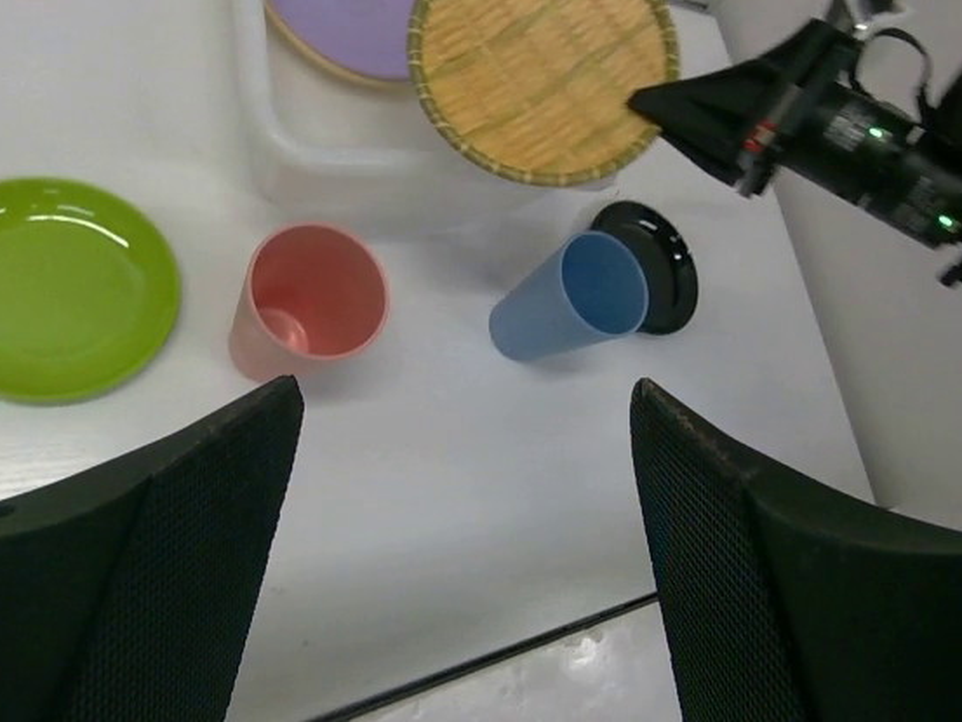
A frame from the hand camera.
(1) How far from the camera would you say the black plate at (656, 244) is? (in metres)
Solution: approximately 0.754 m
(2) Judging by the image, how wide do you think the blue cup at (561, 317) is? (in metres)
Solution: approximately 0.075 m
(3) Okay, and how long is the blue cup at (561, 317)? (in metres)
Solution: approximately 0.140 m
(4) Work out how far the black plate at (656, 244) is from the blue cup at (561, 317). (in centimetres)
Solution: approximately 28.2 cm
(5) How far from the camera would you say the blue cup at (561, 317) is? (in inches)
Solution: approximately 20.4 in
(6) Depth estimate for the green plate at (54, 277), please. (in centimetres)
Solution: approximately 44.7 cm
